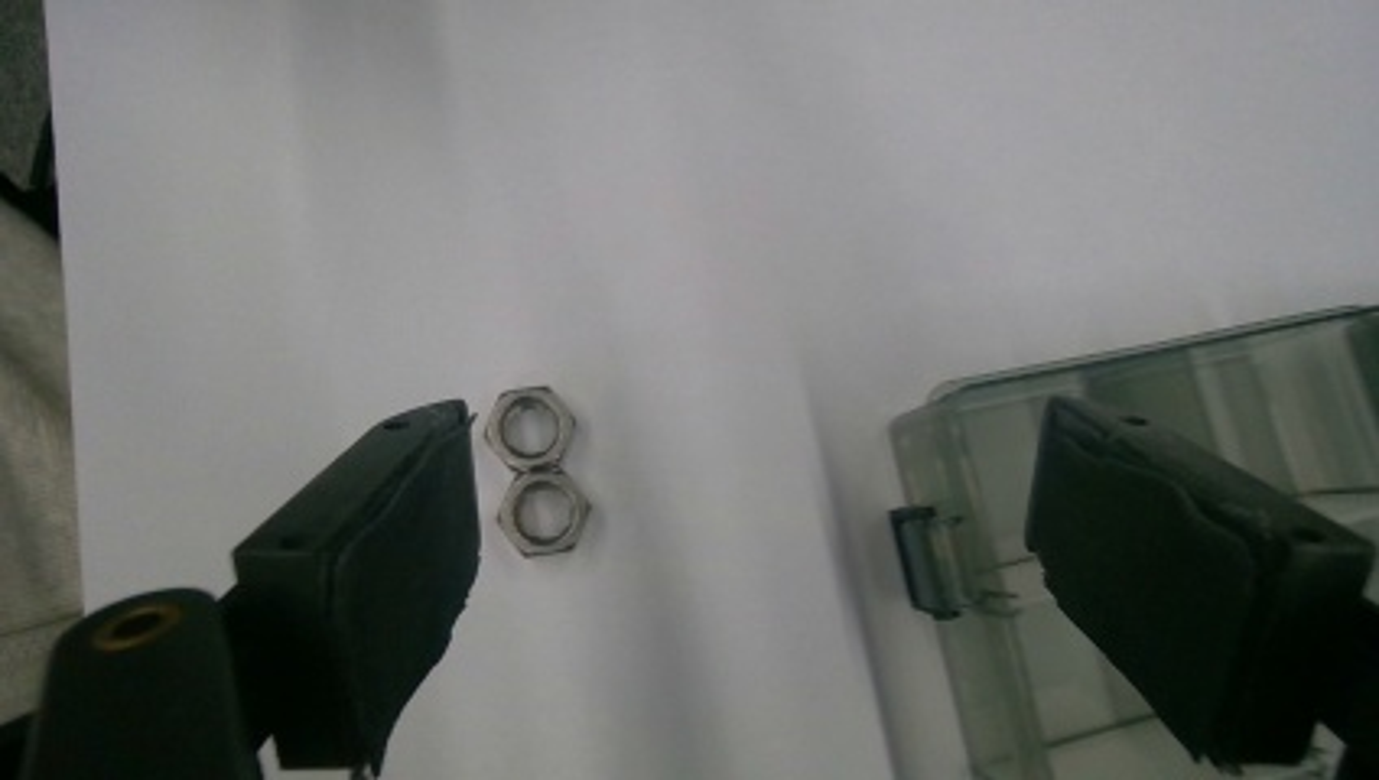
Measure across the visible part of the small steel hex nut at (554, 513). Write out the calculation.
Actual size ~ 2.2 cm
Edges: (499, 513), (587, 513)
Apparent size = 587 - 499 = 88 px
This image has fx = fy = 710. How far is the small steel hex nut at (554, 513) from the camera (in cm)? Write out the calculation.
Depth = focal length * actual size / apparent size = 710 * 2.2 / 88 = 17.8 cm
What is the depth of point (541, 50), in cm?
20.7
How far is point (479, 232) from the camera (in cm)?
19.5
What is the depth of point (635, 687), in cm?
18.1
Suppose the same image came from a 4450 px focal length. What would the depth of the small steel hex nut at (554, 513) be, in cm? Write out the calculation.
Depth = focal length * actual size / apparent size = 4450 * 2.2 / 88 = 111.2 cm
